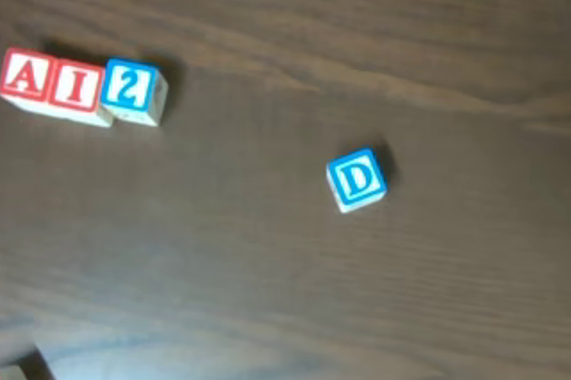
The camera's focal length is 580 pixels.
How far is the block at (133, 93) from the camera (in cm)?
35.6
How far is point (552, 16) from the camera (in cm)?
41.1
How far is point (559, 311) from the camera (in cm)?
40.2
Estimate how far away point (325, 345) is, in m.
0.387
